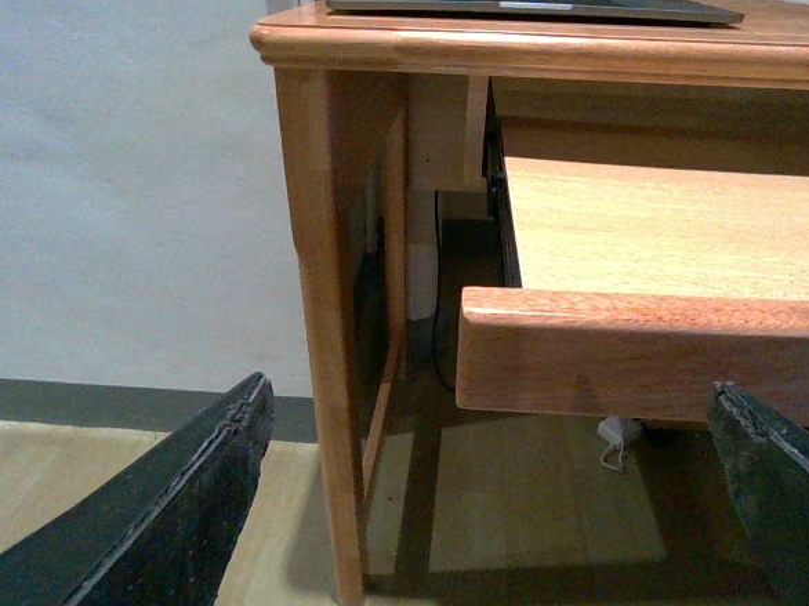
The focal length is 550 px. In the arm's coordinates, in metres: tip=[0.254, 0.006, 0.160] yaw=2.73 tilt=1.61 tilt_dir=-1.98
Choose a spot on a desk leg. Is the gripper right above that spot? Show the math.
Desk leg: pixel (325, 331)
Where the gripper would land: (471, 583)
Gap right in the image ≈ -0.102 m
Gap up in the image ≈ 0.323 m
Image right, in the arm's axes = (cos(yaw), sin(yaw)) = (cos(2.73), sin(2.73)) = (-0.916, 0.400)
Image up, in the arm's axes = (-sin(yaw), cos(yaw)) = (-0.400, -0.916)
Move = gap right × image right + gap up × image up = -0.102 × (-0.916, 0.400) + 0.323 × (-0.400, -0.916) = (-0.036, -0.337) m
Target = tip + move = (0.254, 0.006) + (-0.036, -0.337) = (0.218, -0.331) m
Distance to move = √((-0.036)² + (-0.337)²) = 0.339 m
Lined up (within 0.02 m)? 0.339 ≥ 0.02, so no
